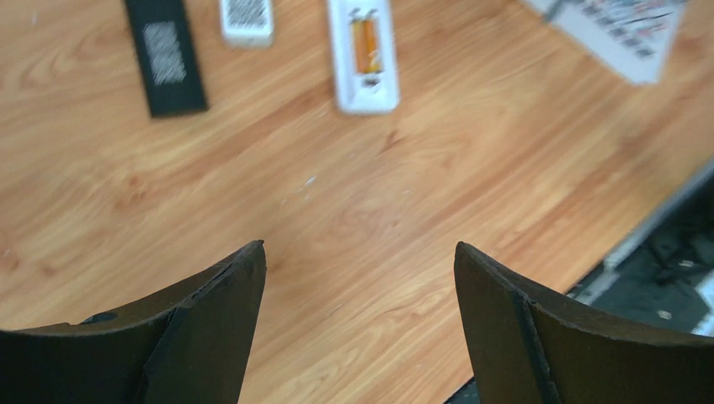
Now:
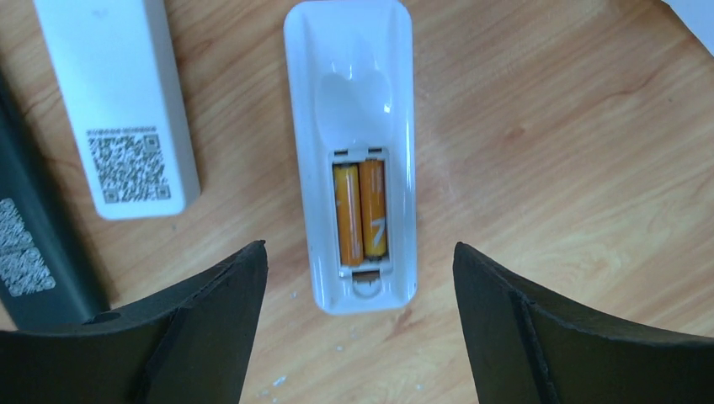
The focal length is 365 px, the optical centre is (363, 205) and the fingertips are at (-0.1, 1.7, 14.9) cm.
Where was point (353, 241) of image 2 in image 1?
[362, 59]
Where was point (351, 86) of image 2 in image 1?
out of view
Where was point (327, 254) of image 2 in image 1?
[347, 67]
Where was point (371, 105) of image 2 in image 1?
out of view
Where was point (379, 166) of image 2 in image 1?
[375, 22]
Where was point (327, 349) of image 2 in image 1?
[343, 157]
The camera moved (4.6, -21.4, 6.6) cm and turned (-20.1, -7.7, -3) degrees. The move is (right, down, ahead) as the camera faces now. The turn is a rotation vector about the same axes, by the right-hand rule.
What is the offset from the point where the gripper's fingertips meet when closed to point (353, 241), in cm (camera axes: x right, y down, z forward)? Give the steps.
Same point in image 1: (362, 59)
Lens distortion: small
Corrected for the turn = (362, 59) rotated by (20.1, 7.7, 3) degrees = (432, -124)
Parallax in y = -124 - 241 = -365 px
Pixels from centre = -124 - 205 = -329 px
Depth = (focal length × move down - pixels from centre × move ahead) / parallax = (365 × (-21.4) - (-329) × 6.6) / (-365) = (-7811 - (-2171.4)) / (-365) = -5639.6 / (-365) = 15.5 cm
Right of the camera = (x - centre x) × depth / focal length = (353 - 363) × 15.5 / 365 = -0.4 cm
Down from the camera = (y - centre y) × depth / focal length = (241 - 205) × 15.5 / 365 = 1.5 cm
From the fingertips = (right, down, depth) - fingertips = (-0.4, 1.5, 15.5) - (-0.1, 1.7, 14.9) = (-0.3, -0.2, 0.6) cm
Between the fingers? maybe
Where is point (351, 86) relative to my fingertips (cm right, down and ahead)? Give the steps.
Same point in image 1: out of view, so can't triangulate
Estimated depth ≈ 13.6 cm
Right of the camera = (x - centre x) × depth / focal length = (351 - 363) × 13.6 / 365 = -0.4 cm
Down from the camera = (y - centre y) × depth / focal length = (86 - 205) × 13.6 / 365 = -4.4 cm
From the fingertips = (right, down, depth) - fingertips = (-0.4, -4.4, 13.6) - (-0.1, 1.7, 14.9) = (-0.3, -6.1, -1.3) cm
Between the fingers? no
